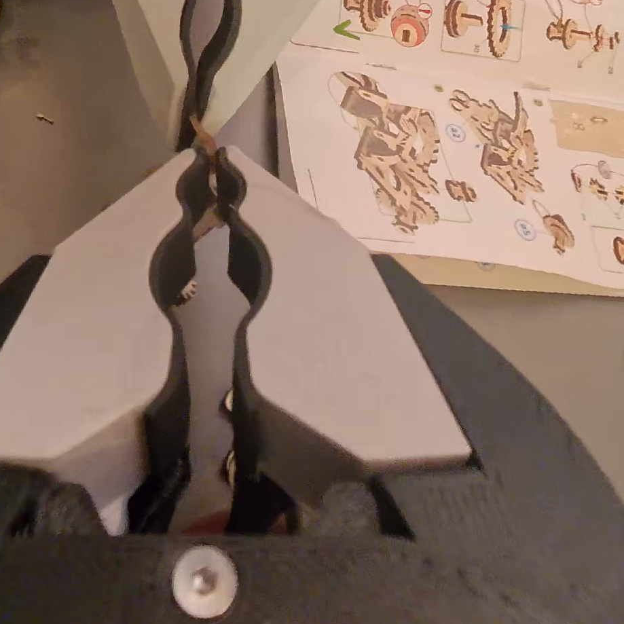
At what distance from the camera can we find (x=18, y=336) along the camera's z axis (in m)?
0.074

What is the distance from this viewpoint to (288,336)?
0.270 ft

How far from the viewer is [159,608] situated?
0.052m

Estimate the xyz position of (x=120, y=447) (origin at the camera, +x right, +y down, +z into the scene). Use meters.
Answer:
(-0.024, 0.016, 0.069)

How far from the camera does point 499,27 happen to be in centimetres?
22.2

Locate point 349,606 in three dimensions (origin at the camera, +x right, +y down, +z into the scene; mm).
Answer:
(2, 25, 56)

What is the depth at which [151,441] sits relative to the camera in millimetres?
73

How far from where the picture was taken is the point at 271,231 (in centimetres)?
10.0

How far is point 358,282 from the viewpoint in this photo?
9.3 cm

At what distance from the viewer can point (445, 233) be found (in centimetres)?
18.0

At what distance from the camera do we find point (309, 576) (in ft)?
0.185
